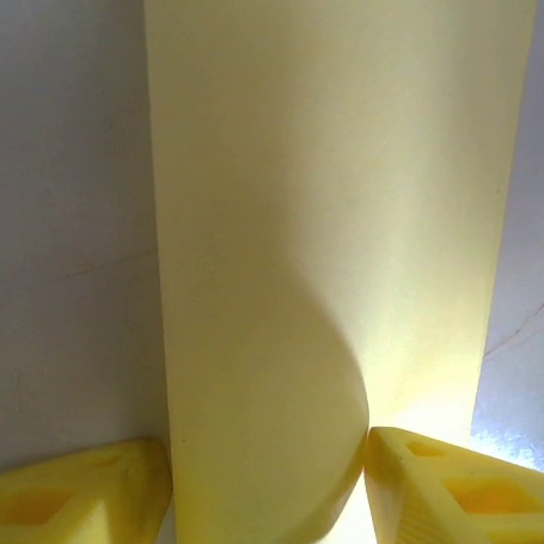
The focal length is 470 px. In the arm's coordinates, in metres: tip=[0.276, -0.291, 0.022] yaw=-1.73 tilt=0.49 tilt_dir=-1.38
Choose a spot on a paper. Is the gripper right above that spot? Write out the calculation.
Paper: at (334, 127)
Where the gripper would land: (256, 451)
Error right in the image ≈ 0.016 m
Error up in the image ≈ 0.062 m
Image right, in the arm's axes = (cos(yaw), sin(yaw)) = (cos(-1.73), sin(-1.73)) = (-0.159, -0.987)
Image up, in the arm's axes = (-sin(yaw), cos(yaw)) = (0.987, -0.159)
Move = error right * image right + error up * image up = 0.016 * (-0.159, -0.987) + 0.062 * (0.987, -0.159) = (0.059, -0.026) m
Target = tip + move = (0.276, -0.291) + (0.059, -0.026) = (0.335, -0.317) m
Distance to move = sqrt(0.059^2 + (-0.026)^2) = 0.064 m
Lined up (within 0.02 m)? 0.064 >= 0.02, so no
